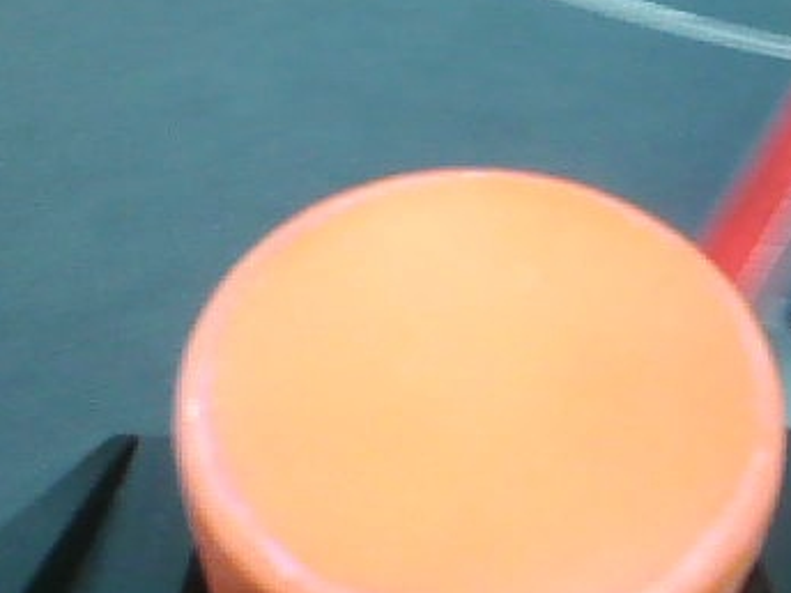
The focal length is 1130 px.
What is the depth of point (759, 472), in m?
0.08
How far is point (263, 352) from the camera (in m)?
0.09
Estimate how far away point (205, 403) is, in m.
0.09
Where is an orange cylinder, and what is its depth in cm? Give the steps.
Location: (479, 414)
Edges: (182, 476), (778, 476)
Apparent span = 778 - 182 = 596 px
Real span ≈ 4.3 cm
Distance = focal length * real span / apparent span = 1130 * 4.3 / 596 = 8.2 cm
